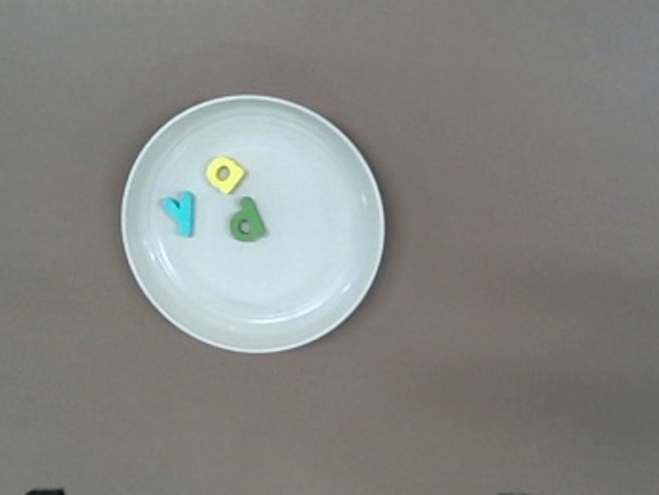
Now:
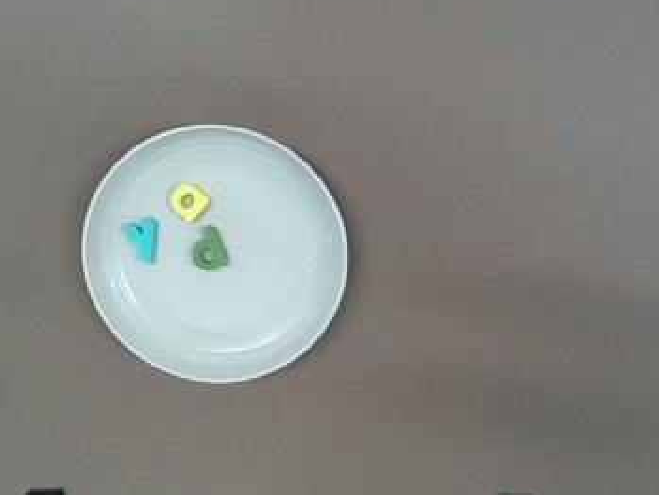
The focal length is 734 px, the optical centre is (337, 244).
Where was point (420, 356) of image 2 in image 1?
[460, 321]
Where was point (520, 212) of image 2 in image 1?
[557, 172]
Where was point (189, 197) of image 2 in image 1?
[225, 169]
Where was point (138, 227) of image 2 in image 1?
[176, 201]
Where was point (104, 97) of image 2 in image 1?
[138, 74]
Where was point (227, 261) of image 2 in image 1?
[264, 232]
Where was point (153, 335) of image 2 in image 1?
[195, 308]
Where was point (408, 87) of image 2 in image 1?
[439, 50]
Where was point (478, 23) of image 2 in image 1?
out of view
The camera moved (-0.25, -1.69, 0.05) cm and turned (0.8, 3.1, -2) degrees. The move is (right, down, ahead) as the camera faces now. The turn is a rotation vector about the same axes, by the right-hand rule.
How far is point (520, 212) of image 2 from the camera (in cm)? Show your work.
In image 1: (557, 172)
Lens distortion: small
Corrected for the turn = (557, 172) rotated by (-0.8, -3.1, 2) degrees = (516, 190)
Disparity in y = 190 - 212 = -22 px
Pixels from centre = 190 - 244 = -54 px
Depth = (focal length * move down - pixels from centre * move ahead) / disparity = (734 * (-1.69) - (-54) * 0.05) / (-22) = (-1240.46 - (-2.7)) / (-22) = -1237.76 / (-22) = 56.3 cm
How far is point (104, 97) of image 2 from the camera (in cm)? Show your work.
In image 1: (138, 74)
Lens distortion: small
Corrected for the turn = (138, 74) rotated by (-0.8, -3.1, 2) degrees = (101, 74)
Disparity in y = 74 - 97 = -23 px
Pixels from centre = 74 - 244 = -170 px
Depth = (focal length * move down - pixels from centre * move ahead) / disparity = (734 * (-1.69) - (-170) * 0.05) / (-23) = (-1240.46 - (-8.5)) / (-23) = -1231.96 / (-23) = 53.6 cm
